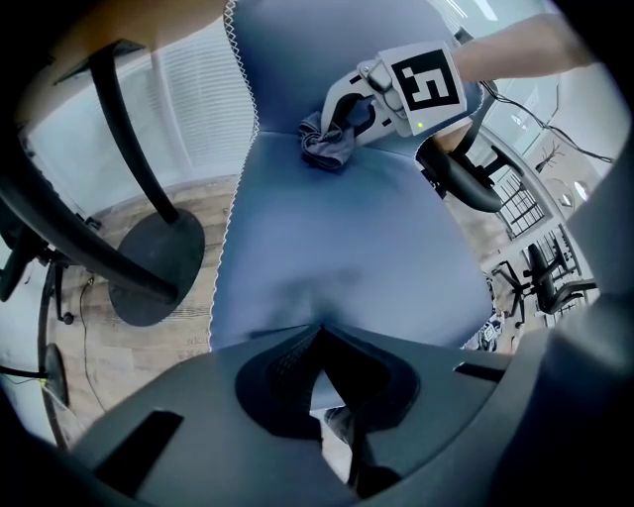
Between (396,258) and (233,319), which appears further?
(396,258)

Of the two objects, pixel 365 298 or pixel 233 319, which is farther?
pixel 365 298

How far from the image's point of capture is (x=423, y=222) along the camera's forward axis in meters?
0.195

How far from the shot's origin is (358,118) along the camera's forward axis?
0.583 feet

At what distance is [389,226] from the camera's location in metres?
0.175

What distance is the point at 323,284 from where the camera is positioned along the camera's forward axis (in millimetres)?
126

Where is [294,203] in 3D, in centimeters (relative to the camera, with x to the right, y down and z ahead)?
(-2.6, -5.4, 16.3)

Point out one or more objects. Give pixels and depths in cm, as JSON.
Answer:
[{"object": "blue seat", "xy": [337, 229], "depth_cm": 15.7}]

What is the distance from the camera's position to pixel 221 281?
10.9 cm

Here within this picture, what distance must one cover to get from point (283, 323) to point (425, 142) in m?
0.728

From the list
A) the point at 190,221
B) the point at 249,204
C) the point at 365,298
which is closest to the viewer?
the point at 365,298

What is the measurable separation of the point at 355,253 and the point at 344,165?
0.155 metres

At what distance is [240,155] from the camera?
68.8 cm

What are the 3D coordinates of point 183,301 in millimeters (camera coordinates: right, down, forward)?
(-482, 181, 416)

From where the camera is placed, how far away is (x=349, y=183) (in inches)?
7.79

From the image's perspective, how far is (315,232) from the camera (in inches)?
5.89

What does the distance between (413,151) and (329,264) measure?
35.6cm

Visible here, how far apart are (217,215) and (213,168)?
0.341 m
